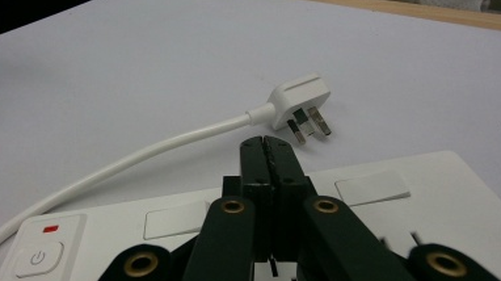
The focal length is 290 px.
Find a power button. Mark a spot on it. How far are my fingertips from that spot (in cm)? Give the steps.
Where the fingertips would meet: at (260, 158), depth: about 11.2 cm
Power button: at (38, 258), depth: about 11.8 cm
Forward = object depth - fingertip depth = 11.8 - 11.2 = 0.6 cm
Right of the fingertips: about -9.2 cm
Down from the fingertips: about 4.2 cm
Total distance = sqrt(forward^2 + right^2 + down^2) = sqrt(0.6^2 + (-9.2)^2 + 4.2^2) = 10.1 cm
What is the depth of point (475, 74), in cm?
21.7
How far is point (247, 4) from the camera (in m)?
0.373
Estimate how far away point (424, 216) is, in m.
0.115
